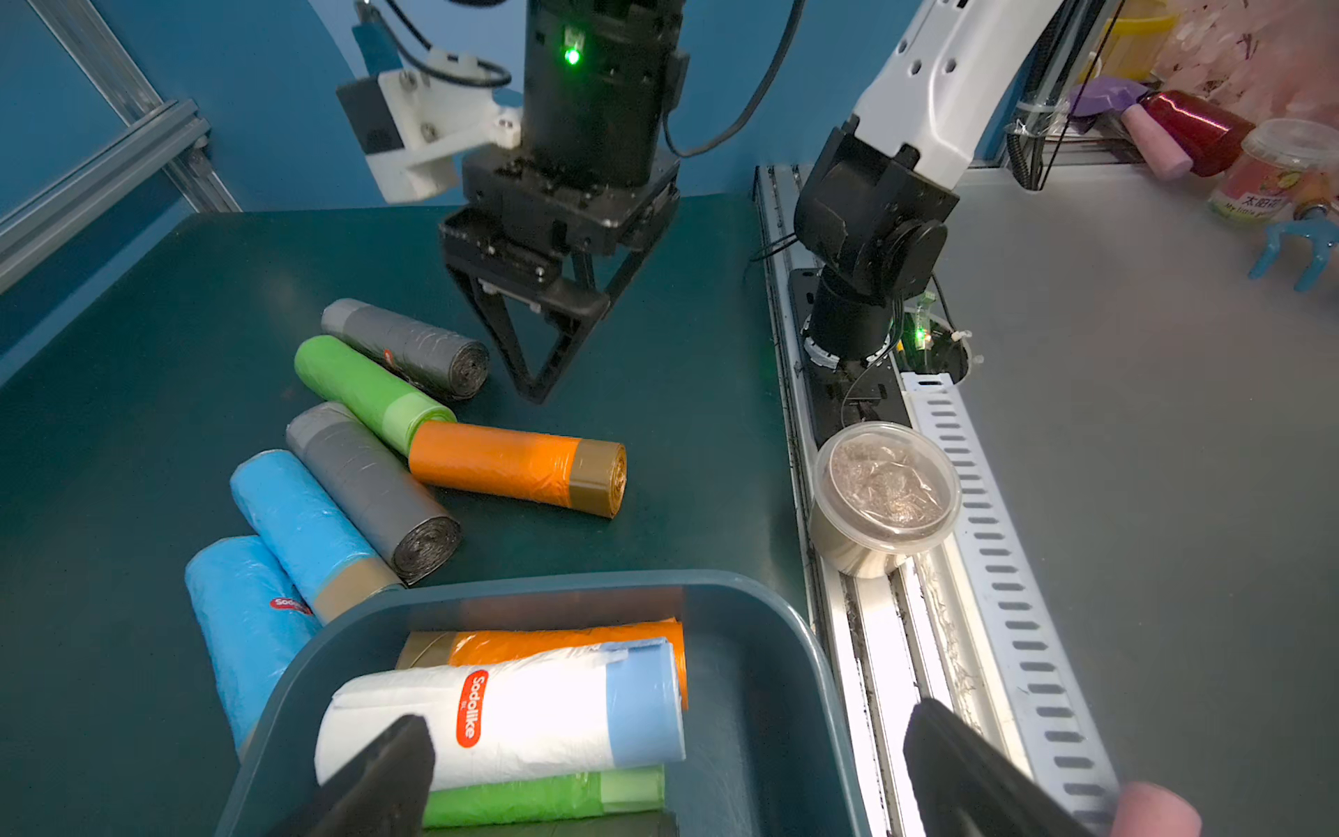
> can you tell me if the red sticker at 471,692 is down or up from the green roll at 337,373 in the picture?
down
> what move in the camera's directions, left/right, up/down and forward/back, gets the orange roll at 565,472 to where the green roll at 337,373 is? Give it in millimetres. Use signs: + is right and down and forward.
-188, -69, +57
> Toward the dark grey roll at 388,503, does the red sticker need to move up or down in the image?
up
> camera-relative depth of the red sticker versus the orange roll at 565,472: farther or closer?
closer
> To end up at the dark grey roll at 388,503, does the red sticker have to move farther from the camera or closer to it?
farther
